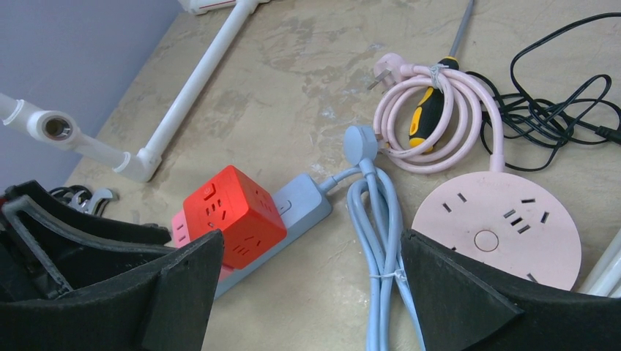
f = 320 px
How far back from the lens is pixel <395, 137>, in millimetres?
306 mm
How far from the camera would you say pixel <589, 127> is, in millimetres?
231 mm
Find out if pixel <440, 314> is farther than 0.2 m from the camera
No
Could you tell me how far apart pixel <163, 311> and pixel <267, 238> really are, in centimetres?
18.7 cm
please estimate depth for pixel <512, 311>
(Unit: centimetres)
6.5 cm
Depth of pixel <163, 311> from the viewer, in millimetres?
88 mm
